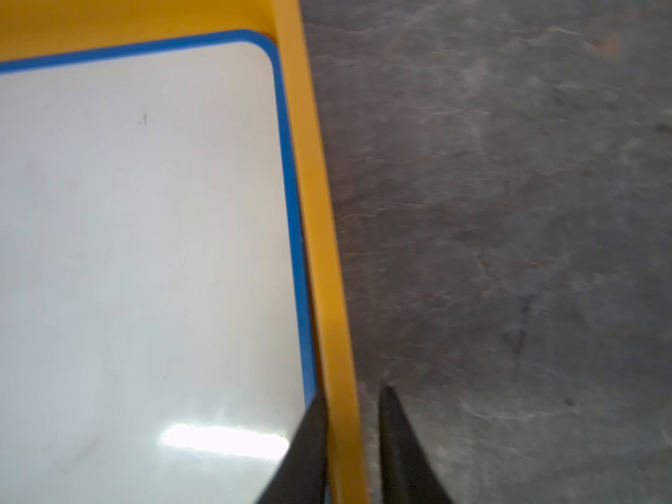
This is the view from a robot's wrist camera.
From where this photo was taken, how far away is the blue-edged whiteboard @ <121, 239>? I'd say 15.2 centimeters.
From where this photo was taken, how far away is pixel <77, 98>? I'd say 16.1 centimeters.
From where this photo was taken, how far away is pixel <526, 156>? I'd say 14.8 centimeters.
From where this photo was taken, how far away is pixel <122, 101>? I'd say 15.9 centimeters.
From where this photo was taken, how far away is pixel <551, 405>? I'd say 13.6 centimeters.
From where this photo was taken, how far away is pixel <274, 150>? I'd say 15.3 centimeters.
